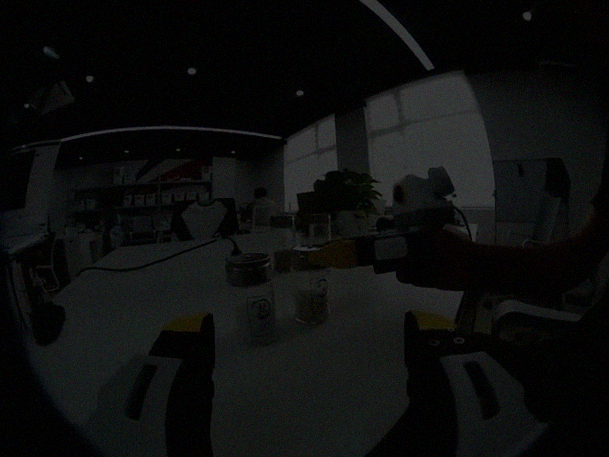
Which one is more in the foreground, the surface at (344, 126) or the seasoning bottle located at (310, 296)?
seasoning bottle located at (310, 296)
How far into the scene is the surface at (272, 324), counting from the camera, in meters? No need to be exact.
0.2
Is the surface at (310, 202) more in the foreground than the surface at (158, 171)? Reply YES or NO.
YES
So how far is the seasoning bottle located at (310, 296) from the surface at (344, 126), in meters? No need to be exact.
3.3
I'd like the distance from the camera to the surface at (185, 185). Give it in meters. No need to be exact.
4.2
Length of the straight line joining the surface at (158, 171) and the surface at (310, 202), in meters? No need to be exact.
4.9
